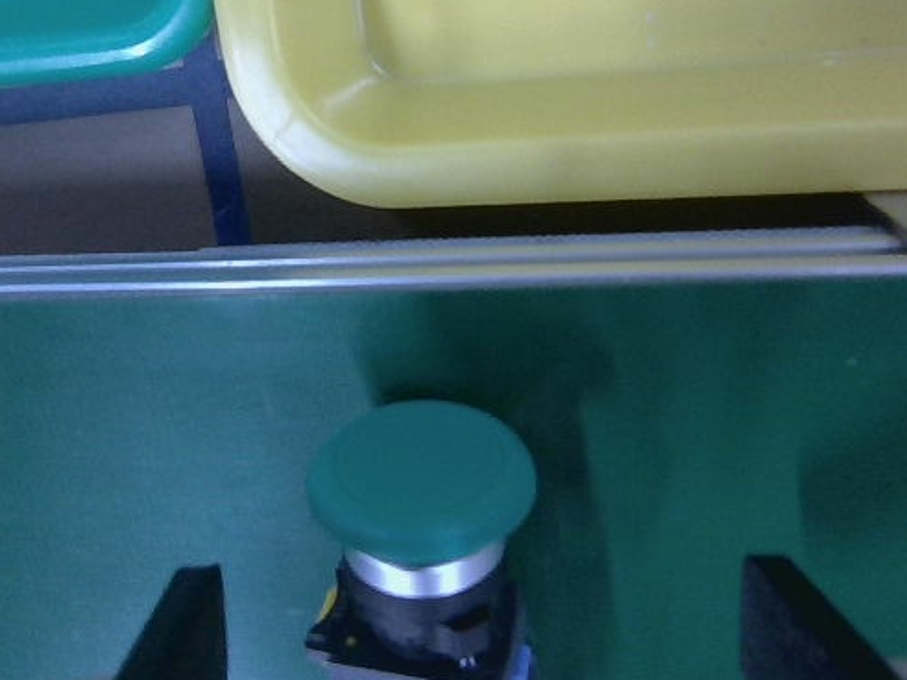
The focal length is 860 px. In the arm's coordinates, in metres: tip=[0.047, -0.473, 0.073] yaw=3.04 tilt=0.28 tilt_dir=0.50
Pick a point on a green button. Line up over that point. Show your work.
Green button: pixel (420, 483)
Going straight down, the gripper lands at: (477, 580)
Error right in the picture ≈ -0.008 m
Error up in the picture ≈ 0.025 m
Picture right, in the arm's axes = (cos(yaw), sin(yaw)) = (cos(3.04), sin(3.04)) = (-0.995, 0.101)
Picture up, in the arm's axes = (-sin(yaw), cos(yaw)) = (-0.101, -0.995)
Move = error right × picture right + error up × picture up = -0.008 × (-0.995, 0.101) + 0.025 × (-0.101, -0.995) = (0.005, -0.026) m
Target = tip + move = (0.047, -0.473) + (0.005, -0.026) = (0.052, -0.499) m
Length of the move = √(0.005² + (-0.026)²) = 0.026 m
Lined up to begin with (within 0.02 m)? 0.026 ≥ 0.02, so no
